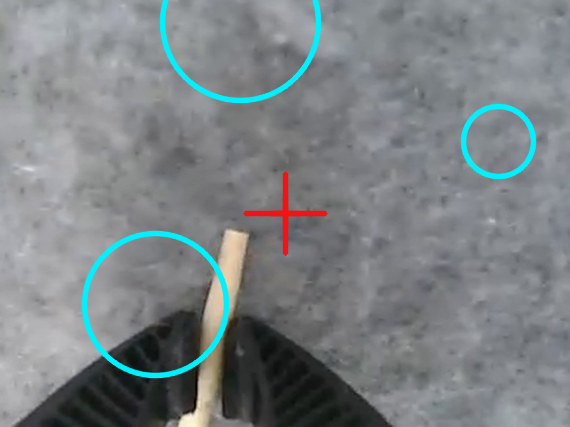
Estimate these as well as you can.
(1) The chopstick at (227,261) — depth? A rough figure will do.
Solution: 12 centimetres
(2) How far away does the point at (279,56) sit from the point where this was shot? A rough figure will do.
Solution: 11 centimetres
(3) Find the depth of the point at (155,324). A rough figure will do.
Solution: 12 centimetres
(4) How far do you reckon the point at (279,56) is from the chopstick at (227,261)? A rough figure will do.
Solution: 4 centimetres
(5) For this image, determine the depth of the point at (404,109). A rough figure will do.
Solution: 11 centimetres
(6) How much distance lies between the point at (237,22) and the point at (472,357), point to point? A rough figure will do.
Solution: 7 centimetres
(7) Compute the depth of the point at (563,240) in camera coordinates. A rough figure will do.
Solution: 11 centimetres
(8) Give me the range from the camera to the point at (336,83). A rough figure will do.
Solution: 11 centimetres
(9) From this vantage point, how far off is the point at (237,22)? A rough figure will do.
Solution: 11 centimetres
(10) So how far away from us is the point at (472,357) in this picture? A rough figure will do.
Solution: 12 centimetres
